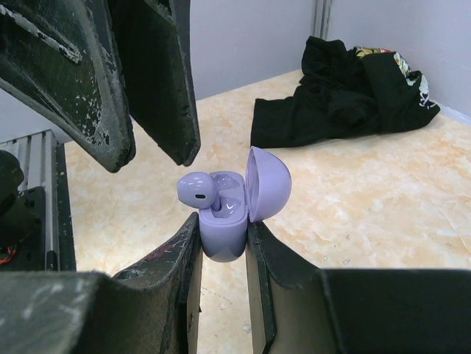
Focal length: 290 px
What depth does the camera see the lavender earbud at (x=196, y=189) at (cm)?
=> It's roughly 11.4 cm from the lens.
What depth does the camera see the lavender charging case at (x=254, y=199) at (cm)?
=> It's roughly 11.9 cm from the lens.
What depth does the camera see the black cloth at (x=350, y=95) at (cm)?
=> It's roughly 50.9 cm from the lens.
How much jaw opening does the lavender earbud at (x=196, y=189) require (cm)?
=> The lavender earbud at (x=196, y=189): about 1.6 cm.
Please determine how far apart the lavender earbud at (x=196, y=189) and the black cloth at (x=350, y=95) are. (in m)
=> Just about 0.477 m.
